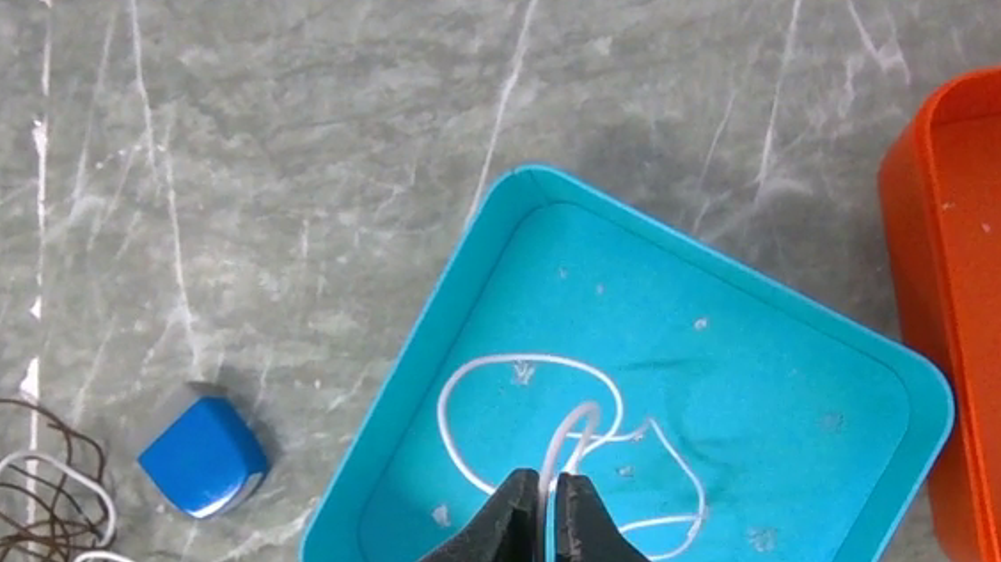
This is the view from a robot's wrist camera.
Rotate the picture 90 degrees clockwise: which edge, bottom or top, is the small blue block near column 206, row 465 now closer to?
top
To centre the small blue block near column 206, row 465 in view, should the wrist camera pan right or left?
left
